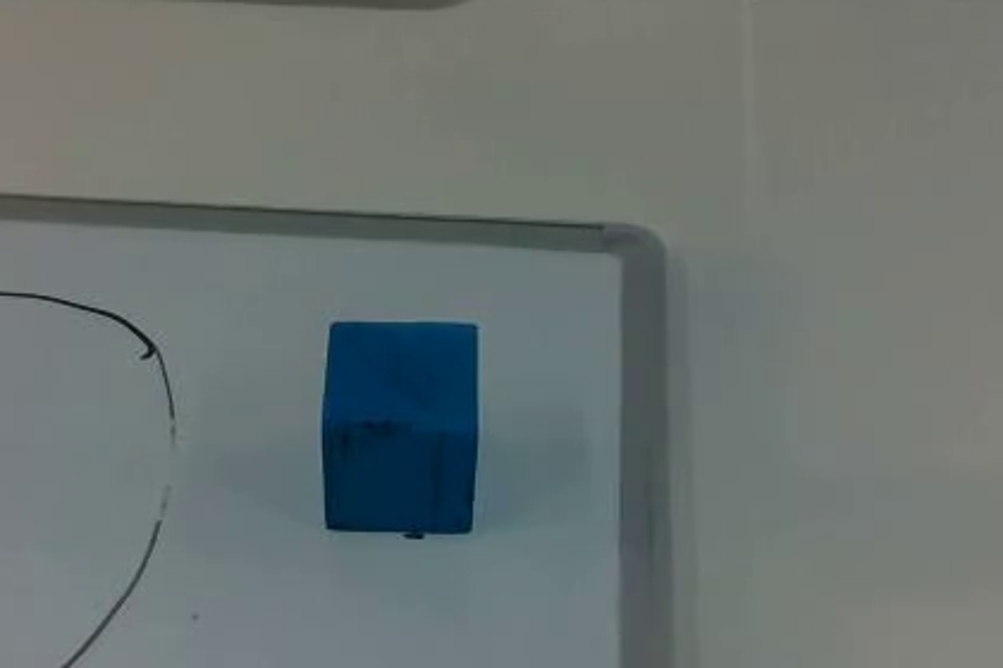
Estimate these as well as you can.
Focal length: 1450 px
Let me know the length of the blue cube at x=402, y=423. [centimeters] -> 6.9
